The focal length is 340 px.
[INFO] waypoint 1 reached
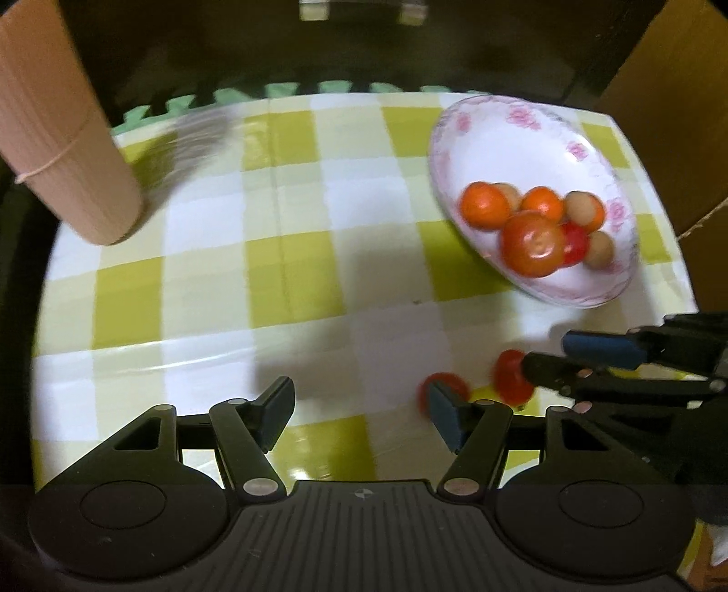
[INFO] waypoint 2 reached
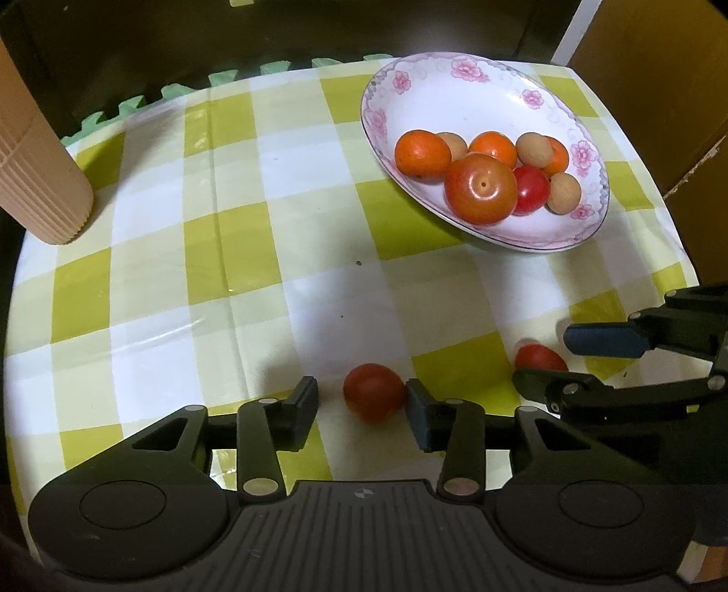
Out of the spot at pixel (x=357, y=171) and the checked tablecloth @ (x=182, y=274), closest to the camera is the checked tablecloth @ (x=182, y=274).
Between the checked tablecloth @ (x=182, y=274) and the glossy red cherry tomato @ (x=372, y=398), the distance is 12.8 cm.
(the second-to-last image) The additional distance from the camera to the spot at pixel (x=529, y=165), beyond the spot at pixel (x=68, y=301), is 6.7 cm.
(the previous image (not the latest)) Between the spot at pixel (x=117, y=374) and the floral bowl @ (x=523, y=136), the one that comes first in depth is the spot at pixel (x=117, y=374).
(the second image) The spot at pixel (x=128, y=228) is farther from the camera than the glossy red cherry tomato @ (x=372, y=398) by 3.9 cm.
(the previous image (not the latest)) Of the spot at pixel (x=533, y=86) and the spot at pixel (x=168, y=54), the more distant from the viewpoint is the spot at pixel (x=533, y=86).
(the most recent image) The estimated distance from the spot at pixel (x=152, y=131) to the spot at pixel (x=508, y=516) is 30.2 cm.
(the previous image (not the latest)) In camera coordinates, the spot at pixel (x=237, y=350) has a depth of 18.1 cm.
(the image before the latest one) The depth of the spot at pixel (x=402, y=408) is 18.3 cm.
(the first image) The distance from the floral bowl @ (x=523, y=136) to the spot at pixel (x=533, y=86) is 8.8 cm.
